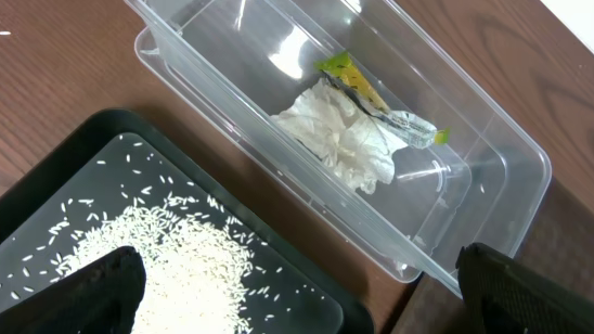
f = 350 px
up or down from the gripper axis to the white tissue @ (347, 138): Down.
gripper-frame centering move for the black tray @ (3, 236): Left 21 centimeters; down 10 centimeters.
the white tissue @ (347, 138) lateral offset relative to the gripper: Right 4 centimeters.
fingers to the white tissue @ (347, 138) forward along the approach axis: 20 centimeters.
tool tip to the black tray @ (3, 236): 26 centimeters.
